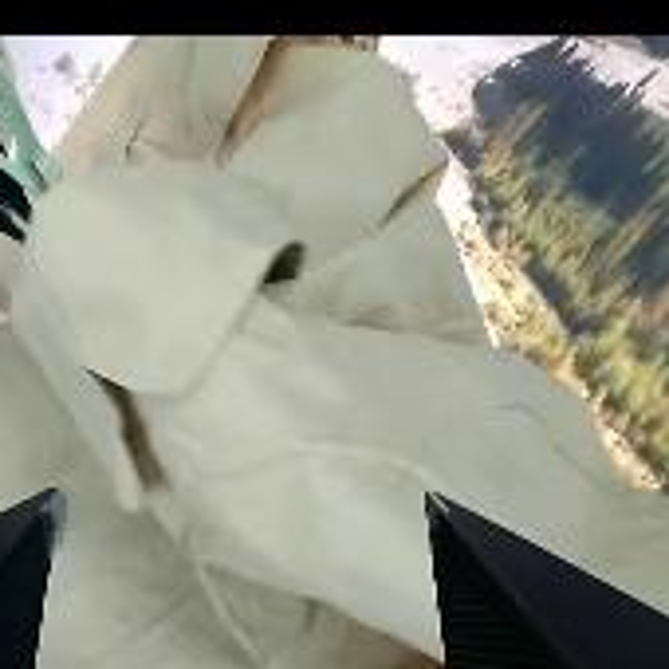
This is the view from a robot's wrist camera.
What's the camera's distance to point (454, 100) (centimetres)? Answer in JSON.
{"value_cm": 60.7}
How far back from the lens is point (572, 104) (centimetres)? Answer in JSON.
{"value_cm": 56.5}
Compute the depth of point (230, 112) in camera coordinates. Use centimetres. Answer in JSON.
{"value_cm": 57.0}
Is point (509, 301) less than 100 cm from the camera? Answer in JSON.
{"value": true}
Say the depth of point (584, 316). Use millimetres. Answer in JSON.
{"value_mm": 549}
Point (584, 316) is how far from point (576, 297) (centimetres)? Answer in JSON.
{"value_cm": 1.3}
